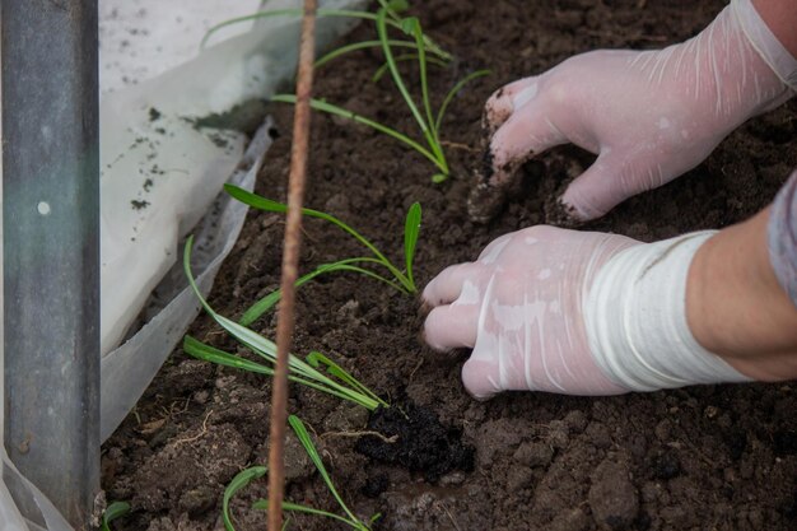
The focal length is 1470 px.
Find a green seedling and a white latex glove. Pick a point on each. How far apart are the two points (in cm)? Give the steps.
Green seedling: at (268, 352), depth ≈ 82.2 cm
White latex glove: at (573, 315), depth ≈ 76.7 cm
Gap in the image plane ≈ 16.6 cm
Depth gap = 82.2 - 76.7 = 5.5 cm
Straight-line distance = √(gap in the image plane² + depth gap²) = √(16.6² + 5.5²) = 17.5 cm
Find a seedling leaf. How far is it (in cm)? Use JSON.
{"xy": [270, 349], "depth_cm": 82.2}
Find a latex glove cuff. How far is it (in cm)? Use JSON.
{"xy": [649, 320], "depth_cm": 72.0}
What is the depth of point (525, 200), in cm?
90.9
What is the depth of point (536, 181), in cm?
91.3
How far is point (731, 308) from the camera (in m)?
0.676
